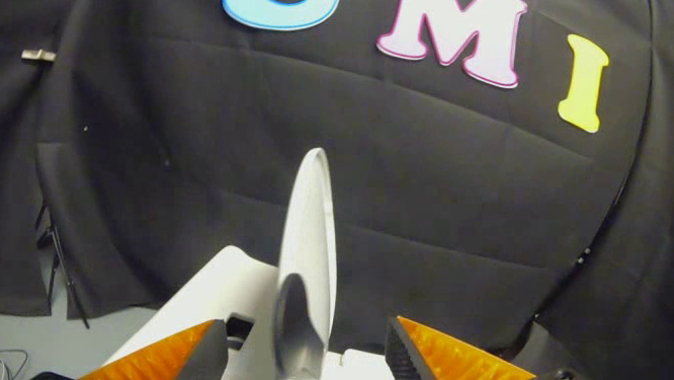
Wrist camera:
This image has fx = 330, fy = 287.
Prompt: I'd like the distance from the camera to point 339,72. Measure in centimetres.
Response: It's roughly 70.9 cm from the lens.

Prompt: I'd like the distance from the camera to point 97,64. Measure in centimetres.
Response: It's roughly 66.1 cm from the lens.

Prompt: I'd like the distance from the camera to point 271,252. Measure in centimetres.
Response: It's roughly 82.8 cm from the lens.

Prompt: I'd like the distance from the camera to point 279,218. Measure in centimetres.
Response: It's roughly 80.1 cm from the lens.

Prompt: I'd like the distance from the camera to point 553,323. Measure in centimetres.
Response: It's roughly 93.3 cm from the lens.

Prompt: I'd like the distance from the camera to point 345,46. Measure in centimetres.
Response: It's roughly 69.3 cm from the lens.

